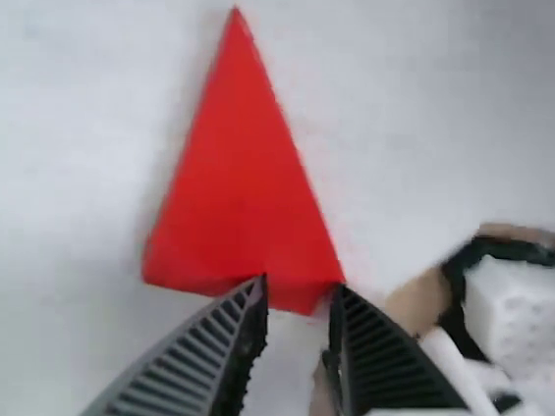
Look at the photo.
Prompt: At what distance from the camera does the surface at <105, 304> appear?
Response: 0.126 meters

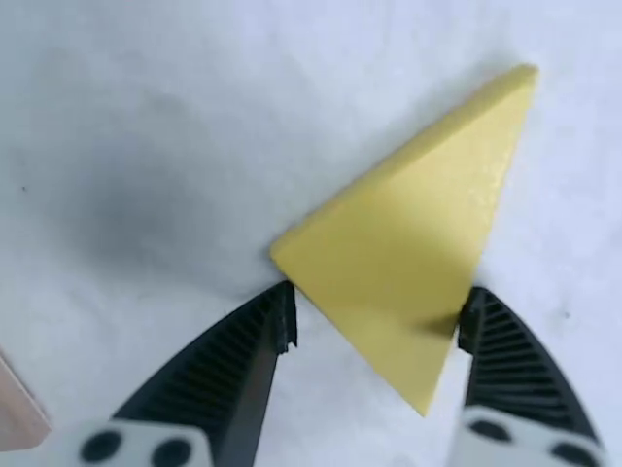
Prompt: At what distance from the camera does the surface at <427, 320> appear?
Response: 0.129 meters

